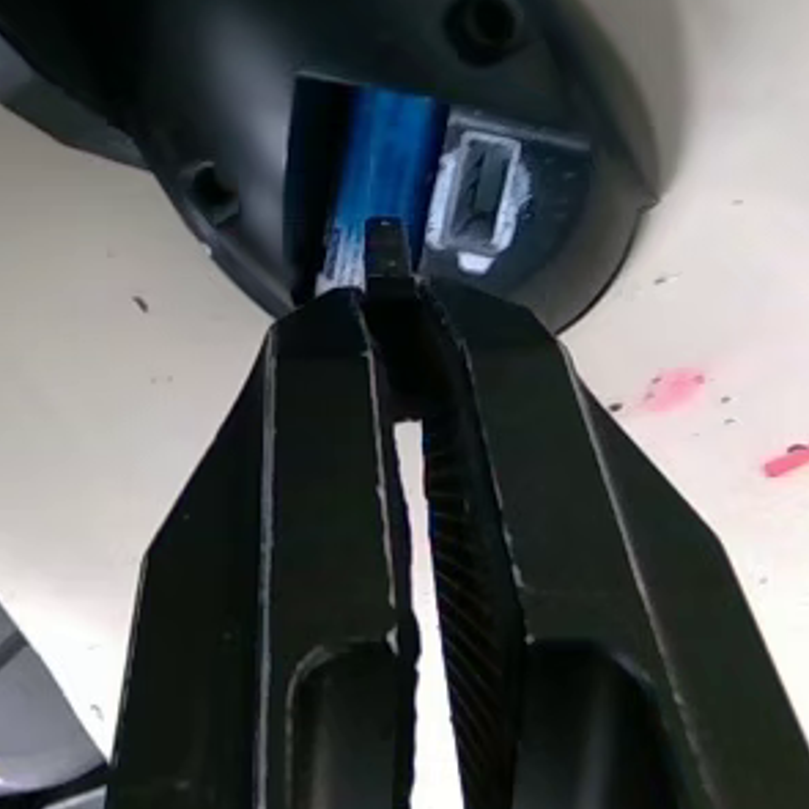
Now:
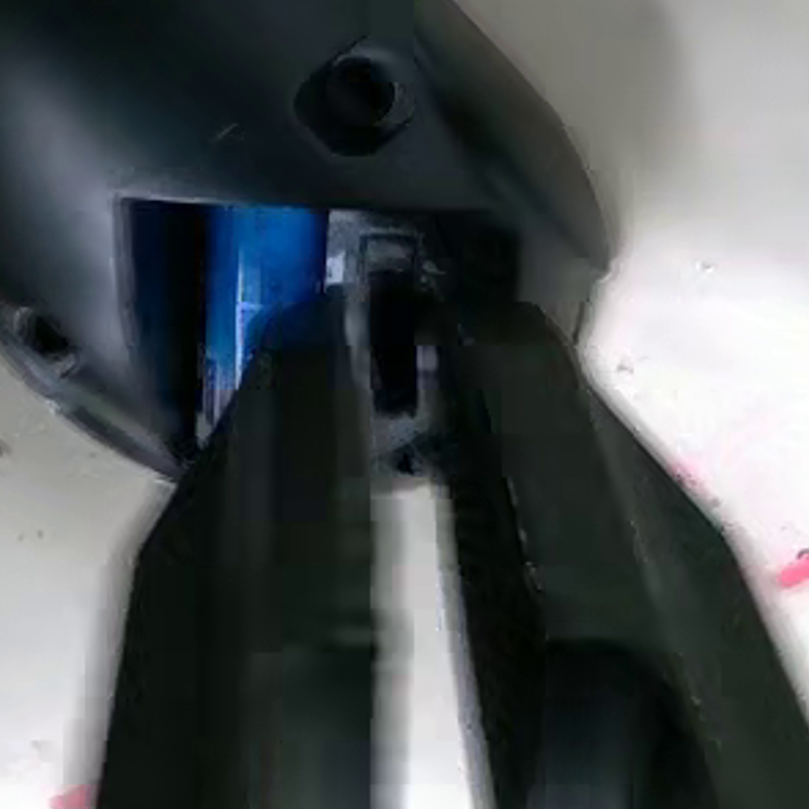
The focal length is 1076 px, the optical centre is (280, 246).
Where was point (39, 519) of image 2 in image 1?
[169, 367]
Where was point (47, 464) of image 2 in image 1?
[182, 321]
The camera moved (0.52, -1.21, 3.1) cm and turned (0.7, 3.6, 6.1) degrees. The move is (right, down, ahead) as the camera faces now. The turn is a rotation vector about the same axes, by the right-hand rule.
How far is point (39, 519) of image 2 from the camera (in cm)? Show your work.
Same point in image 1: (169, 367)
Lens distortion: small
Without the rotation = (169, 367) rotated by (-0.7, -3.6, -6.1) degrees = (114, 396)
Parallax in y = 396 - 519 = -123 px
Pixels from centre = 396 - 246 = 150 px
Depth = (focal length * move down - pixels from centre * move ahead) / parallax = (1076 * (-1.21) - 150 * 3.1) / (-123) = (-1301.96 - 465) / (-123) = -1766.96 / (-123) = 14.4 cm
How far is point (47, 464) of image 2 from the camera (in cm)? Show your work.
Same point in image 1: (182, 321)
Lens distortion: small
Without the rotation = (182, 321) rotated by (-0.7, -3.6, -6.1) degrees = (123, 349)
Parallax in y = 349 - 464 = -115 px
Pixels from centre = 349 - 246 = 103 px
Depth = (focal length * move down - pixels from centre * move ahead) / parallax = (1076 * (-1.21) - 103 * 3.1) / (-115) = (-1301.96 - 319.3) / (-115) = -1621.26 / (-115) = 14.1 cm
